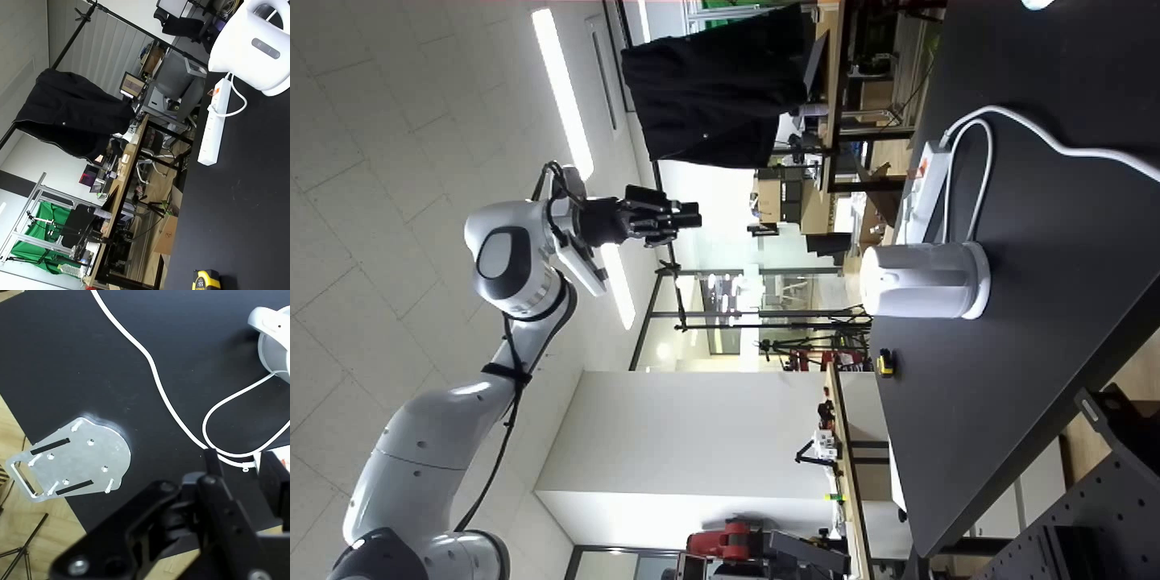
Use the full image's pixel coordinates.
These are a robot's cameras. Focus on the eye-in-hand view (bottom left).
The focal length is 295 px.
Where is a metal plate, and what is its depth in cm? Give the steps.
Location: (85, 455)
Endpoints: (52, 433), (88, 493)
Size in pixels = sqrt((88 - 52)**2 + (493 - 433)**2) = 70 px
True size ~ 16.5 cm
Depth = focal length * true size / size in pixels = 295 * 16.5 / 70 = 69.5 cm
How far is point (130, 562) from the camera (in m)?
0.084
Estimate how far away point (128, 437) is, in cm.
66.4
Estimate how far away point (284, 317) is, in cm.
40.9
